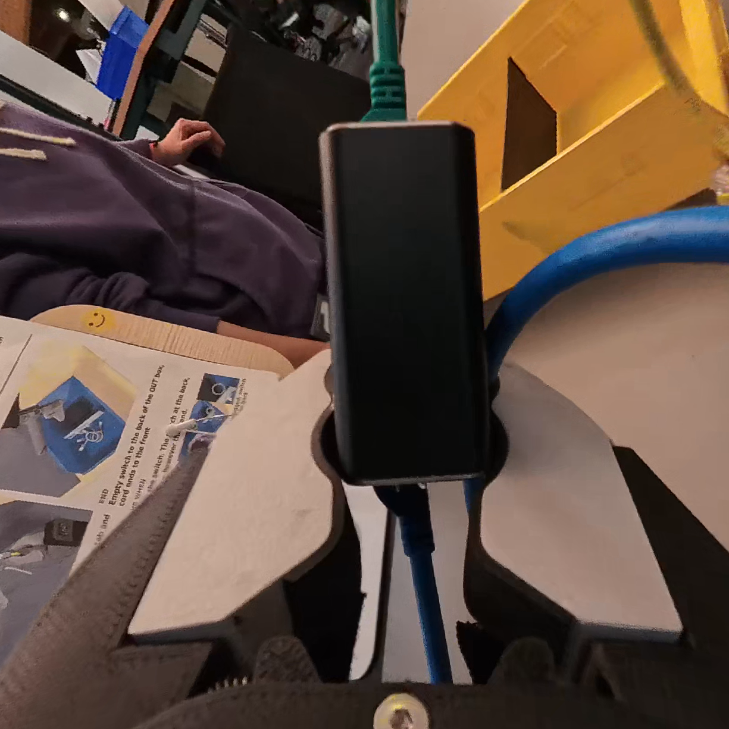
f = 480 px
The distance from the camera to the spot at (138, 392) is 43.5 centimetres.
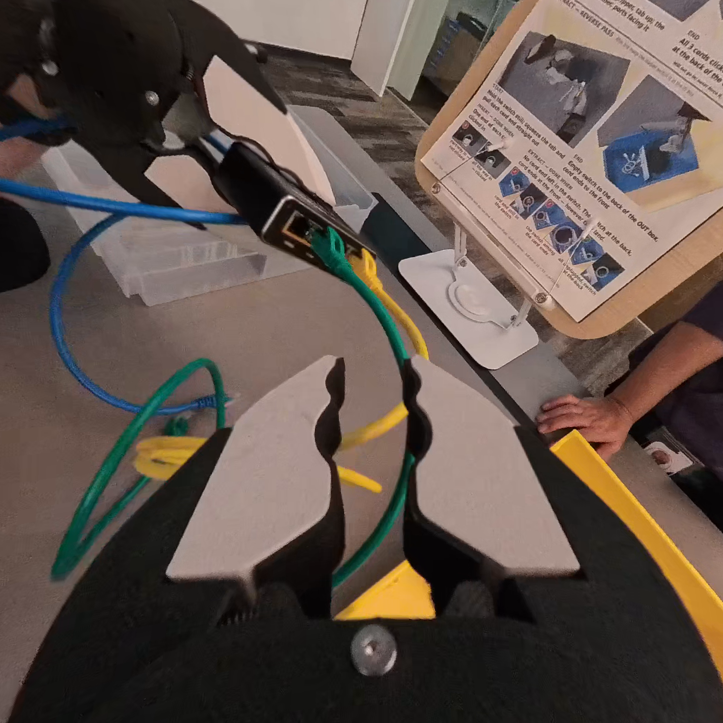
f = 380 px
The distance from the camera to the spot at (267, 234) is 20.1 centimetres.
